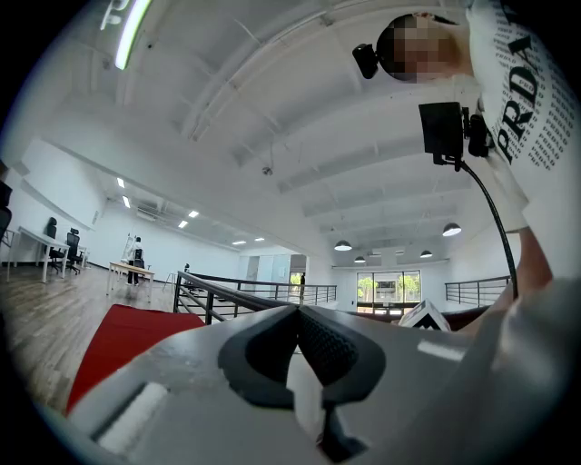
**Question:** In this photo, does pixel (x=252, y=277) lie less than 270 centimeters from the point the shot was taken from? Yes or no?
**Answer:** no

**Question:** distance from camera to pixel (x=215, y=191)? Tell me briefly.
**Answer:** From where the picture was taken, pixel (x=215, y=191) is about 231.5 centimeters away.

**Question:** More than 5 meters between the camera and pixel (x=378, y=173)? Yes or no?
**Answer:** no

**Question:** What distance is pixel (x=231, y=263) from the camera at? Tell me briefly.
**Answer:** The estimated depth of pixel (x=231, y=263) from the camera is 611.5 centimeters.

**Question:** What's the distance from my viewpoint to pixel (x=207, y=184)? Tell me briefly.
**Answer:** The depth of pixel (x=207, y=184) is 218.2 centimeters.

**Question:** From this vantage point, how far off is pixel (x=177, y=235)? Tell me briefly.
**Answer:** The camera is separated from pixel (x=177, y=235) by 471.5 centimeters.

